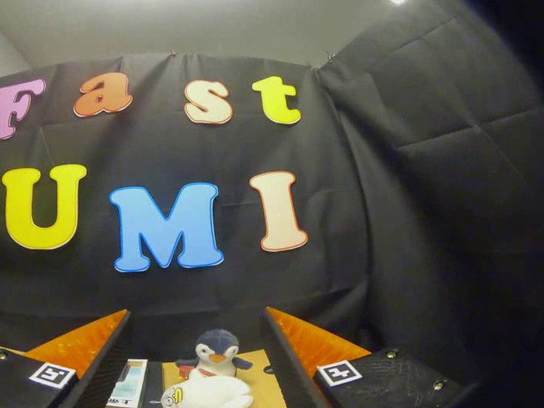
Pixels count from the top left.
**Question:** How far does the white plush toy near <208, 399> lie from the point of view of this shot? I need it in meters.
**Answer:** approx. 0.328 m

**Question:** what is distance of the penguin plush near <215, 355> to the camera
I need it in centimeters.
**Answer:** approx. 42.9 cm

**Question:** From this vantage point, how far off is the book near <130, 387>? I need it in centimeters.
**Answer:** approx. 34.8 cm

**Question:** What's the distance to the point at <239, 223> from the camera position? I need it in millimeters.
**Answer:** approx. 792 mm

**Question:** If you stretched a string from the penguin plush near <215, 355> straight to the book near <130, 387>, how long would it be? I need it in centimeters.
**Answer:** approx. 22.4 cm

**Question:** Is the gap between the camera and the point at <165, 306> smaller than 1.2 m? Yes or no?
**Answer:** yes

